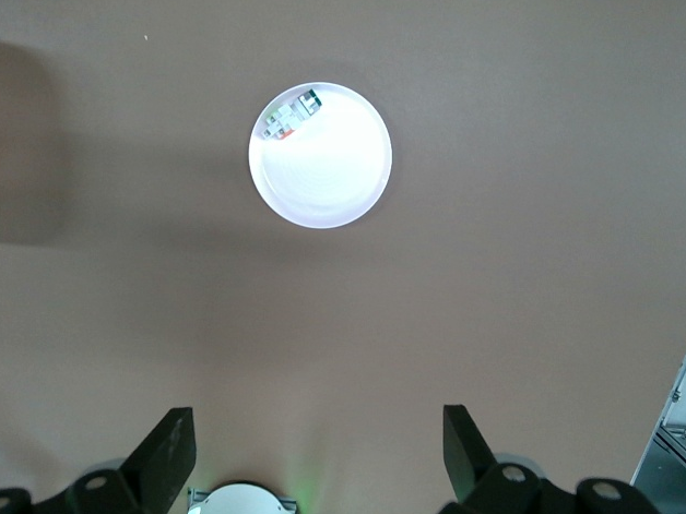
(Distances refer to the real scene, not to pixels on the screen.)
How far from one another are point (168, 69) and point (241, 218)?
20.7cm

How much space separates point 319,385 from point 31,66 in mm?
581

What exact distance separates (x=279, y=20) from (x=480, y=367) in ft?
1.860

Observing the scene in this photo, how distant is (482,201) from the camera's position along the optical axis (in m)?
0.583

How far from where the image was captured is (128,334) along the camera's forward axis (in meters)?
0.635

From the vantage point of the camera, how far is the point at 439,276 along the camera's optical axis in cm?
61.4

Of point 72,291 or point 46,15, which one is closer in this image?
point 46,15

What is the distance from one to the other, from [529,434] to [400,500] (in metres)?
0.252

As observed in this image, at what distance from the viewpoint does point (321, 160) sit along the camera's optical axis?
0.563 meters

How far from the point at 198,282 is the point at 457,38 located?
47.6cm

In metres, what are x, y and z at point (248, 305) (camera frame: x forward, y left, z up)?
(0.624, 0.139, -0.071)

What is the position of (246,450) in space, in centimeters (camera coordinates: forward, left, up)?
(70.0, 16.1, -32.3)

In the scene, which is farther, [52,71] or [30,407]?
[30,407]

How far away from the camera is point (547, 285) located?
620mm

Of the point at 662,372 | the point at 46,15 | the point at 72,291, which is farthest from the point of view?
the point at 662,372

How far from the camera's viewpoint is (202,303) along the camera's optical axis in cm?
62.2

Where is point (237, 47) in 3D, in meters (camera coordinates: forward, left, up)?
(0.523, 0.130, 0.259)

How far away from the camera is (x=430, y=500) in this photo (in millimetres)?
738

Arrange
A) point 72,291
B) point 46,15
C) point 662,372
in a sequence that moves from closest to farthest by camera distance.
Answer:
point 46,15, point 72,291, point 662,372

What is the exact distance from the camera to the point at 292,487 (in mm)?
725

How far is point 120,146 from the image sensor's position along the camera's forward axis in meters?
0.556

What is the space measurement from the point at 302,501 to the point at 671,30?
0.887m

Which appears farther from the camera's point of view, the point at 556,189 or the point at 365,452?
the point at 365,452
